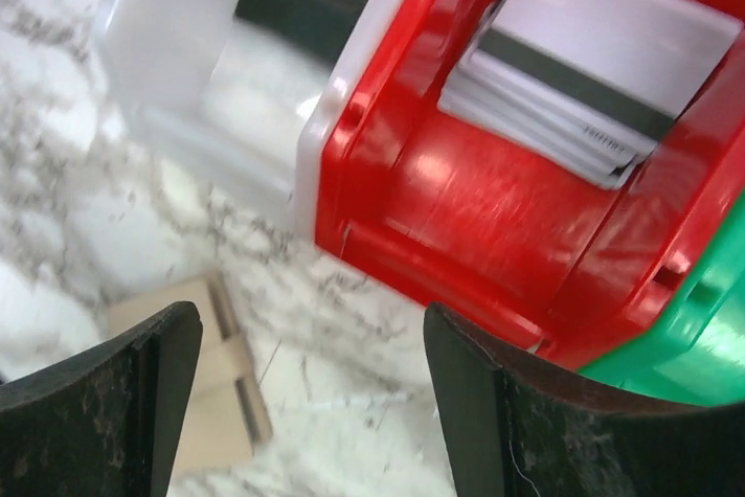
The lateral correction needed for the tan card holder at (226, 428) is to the left.
